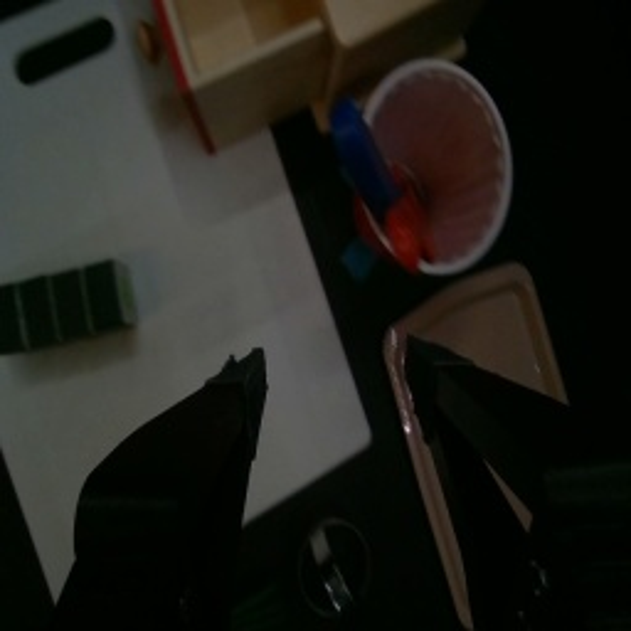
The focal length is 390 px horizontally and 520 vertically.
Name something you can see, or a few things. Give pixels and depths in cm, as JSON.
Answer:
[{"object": "sushi roll", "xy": [65, 306], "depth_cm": 27.9}]

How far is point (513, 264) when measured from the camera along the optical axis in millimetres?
366

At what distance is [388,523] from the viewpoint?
358 millimetres

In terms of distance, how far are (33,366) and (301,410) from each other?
22.2cm

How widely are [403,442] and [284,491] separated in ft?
0.373

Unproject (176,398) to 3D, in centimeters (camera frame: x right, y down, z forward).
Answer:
(-12.1, 5.2, 32.9)

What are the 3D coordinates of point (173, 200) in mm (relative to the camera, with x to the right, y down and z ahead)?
(-122, -73, 324)

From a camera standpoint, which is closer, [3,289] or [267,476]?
[3,289]

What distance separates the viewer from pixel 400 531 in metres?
0.360

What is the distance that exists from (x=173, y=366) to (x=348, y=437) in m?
0.161

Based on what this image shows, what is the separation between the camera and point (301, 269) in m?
0.340

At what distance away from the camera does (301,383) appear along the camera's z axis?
344 mm

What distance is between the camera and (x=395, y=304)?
35.4 cm

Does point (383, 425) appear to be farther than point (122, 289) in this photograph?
Yes

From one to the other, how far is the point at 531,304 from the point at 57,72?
17.38 inches

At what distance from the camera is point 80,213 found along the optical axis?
31.3 cm

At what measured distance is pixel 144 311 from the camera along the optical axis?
0.322 metres
